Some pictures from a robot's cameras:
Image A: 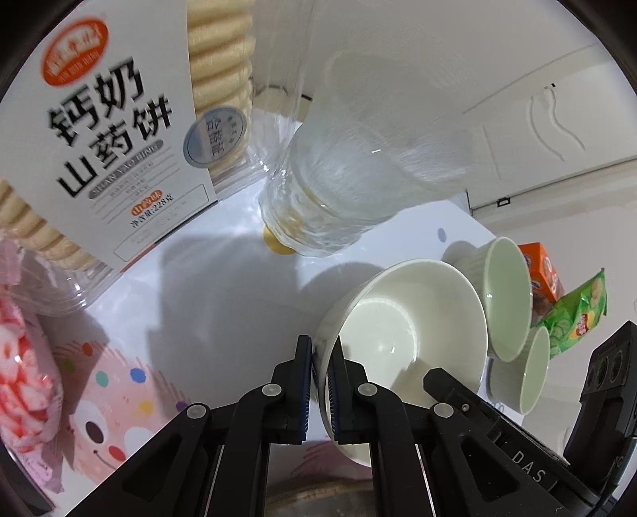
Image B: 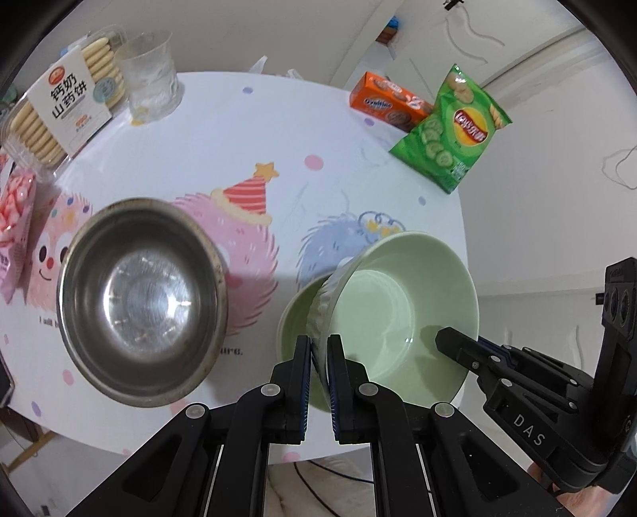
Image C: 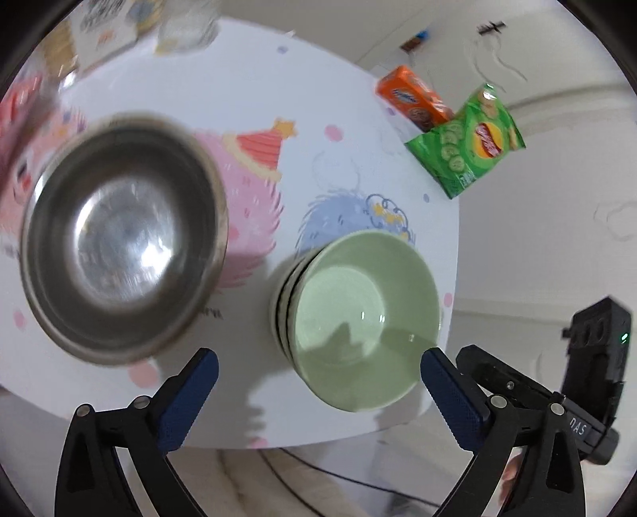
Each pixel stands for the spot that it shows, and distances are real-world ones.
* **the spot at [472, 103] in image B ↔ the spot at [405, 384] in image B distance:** 37 cm
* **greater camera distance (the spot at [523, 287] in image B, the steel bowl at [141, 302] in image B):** the spot at [523, 287] in image B
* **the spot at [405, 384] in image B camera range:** 17 cm
